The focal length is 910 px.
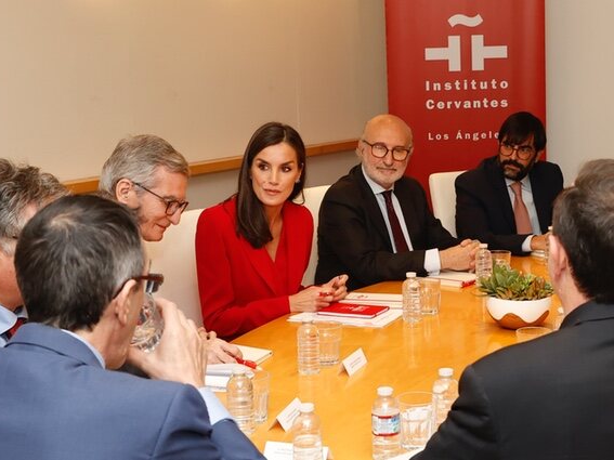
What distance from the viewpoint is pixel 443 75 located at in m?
6.34

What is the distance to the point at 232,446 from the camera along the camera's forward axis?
5.26 feet

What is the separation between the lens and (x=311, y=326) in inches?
105

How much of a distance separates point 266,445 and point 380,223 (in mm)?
2223

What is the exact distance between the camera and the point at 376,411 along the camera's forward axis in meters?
1.98

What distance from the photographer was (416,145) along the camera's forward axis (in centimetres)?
649

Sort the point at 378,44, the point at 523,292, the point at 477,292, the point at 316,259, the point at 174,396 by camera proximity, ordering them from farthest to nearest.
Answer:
1. the point at 378,44
2. the point at 316,259
3. the point at 477,292
4. the point at 523,292
5. the point at 174,396

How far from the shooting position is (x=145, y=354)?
191 centimetres

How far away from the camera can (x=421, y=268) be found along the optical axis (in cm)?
384

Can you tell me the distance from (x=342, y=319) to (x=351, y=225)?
922 millimetres

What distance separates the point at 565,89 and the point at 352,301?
146 inches

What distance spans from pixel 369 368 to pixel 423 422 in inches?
23.0

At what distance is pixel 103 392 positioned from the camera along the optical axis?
1382 mm

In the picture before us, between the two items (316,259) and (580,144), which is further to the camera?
(580,144)

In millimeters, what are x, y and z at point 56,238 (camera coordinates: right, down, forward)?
(-412, 14, 1514)

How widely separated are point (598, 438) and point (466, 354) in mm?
1159

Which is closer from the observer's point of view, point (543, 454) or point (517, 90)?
point (543, 454)

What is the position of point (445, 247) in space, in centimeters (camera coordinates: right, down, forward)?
(67, 8, 442)

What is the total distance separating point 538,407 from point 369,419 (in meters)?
0.70

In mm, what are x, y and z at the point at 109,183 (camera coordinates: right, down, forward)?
(-664, -157, 3097)

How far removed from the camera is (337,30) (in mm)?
6762

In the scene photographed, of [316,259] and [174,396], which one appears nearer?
[174,396]

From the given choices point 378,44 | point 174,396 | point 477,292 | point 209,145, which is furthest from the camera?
point 378,44
